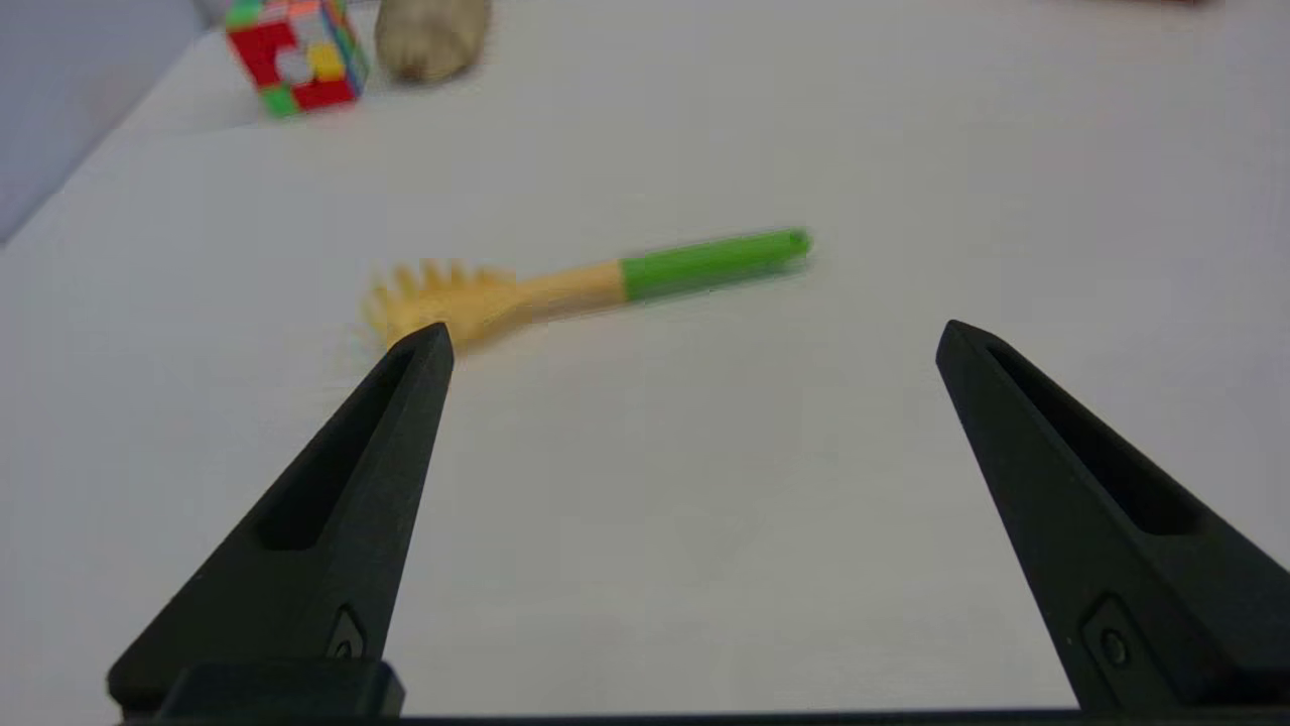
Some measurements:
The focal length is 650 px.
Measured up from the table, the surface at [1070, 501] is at 4.0 in.
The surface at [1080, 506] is 4.0 in above the table.
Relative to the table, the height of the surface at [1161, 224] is 0.0 in.
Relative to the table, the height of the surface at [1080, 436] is 3.9 in.
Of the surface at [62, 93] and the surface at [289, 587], the surface at [62, 93] is lower.
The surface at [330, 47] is 1.3 in above the table.
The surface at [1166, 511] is 4.1 in above the table.
